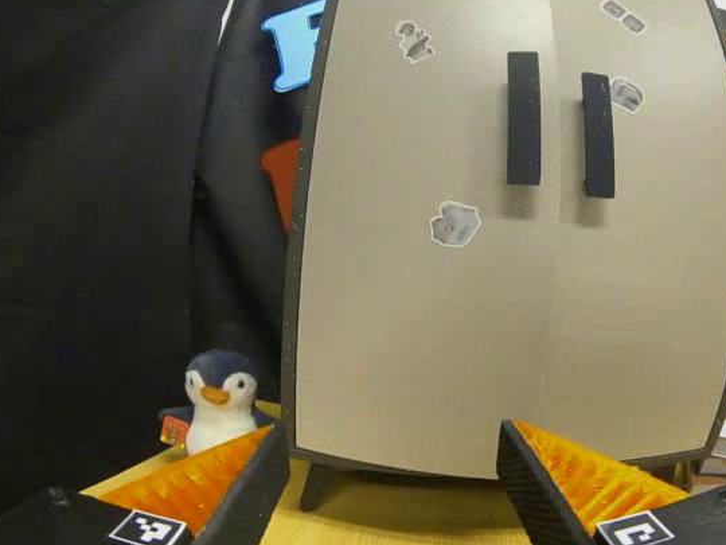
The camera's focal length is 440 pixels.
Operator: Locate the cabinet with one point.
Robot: (520, 194)
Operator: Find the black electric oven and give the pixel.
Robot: I don't see a black electric oven.
